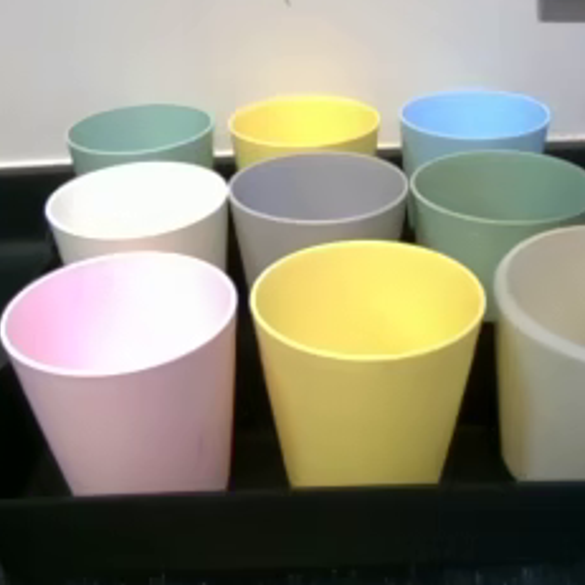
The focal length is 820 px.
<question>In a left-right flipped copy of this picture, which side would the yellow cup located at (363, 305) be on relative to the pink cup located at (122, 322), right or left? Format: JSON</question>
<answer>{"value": "left"}</answer>
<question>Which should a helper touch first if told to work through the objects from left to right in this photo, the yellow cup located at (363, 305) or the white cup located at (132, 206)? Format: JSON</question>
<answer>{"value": "the white cup"}</answer>
